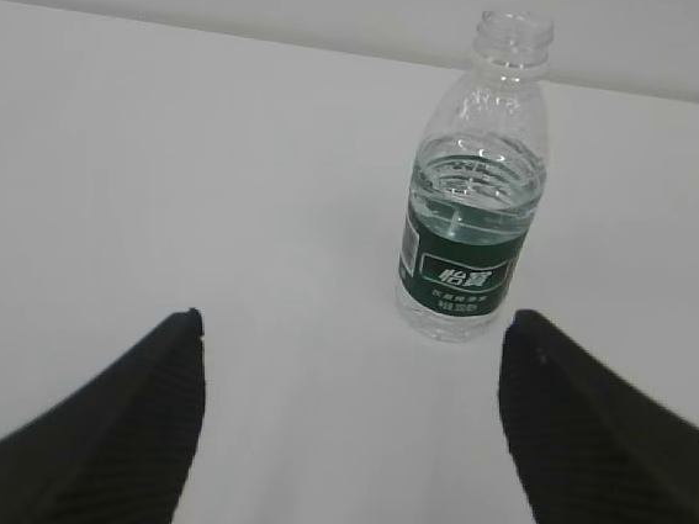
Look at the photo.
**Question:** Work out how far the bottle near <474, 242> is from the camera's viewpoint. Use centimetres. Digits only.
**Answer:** 27.4

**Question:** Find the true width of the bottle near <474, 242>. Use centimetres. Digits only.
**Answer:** 5.8

